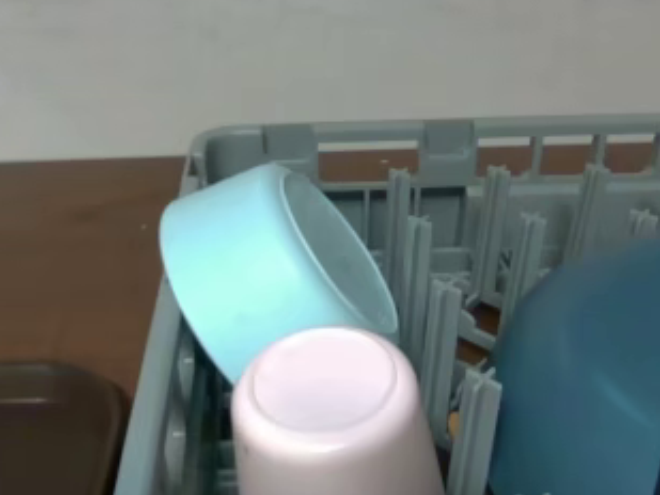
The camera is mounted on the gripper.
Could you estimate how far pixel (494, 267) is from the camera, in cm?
About 41.1 centimeters from the camera.
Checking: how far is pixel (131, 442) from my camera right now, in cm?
It's about 19.5 centimeters away.
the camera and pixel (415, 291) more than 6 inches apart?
Yes.
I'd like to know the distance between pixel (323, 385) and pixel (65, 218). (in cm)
36.4 centimeters or so.
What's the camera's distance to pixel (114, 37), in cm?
The camera is 55.2 centimeters from pixel (114, 37).
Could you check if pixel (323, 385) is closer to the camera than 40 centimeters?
Yes.
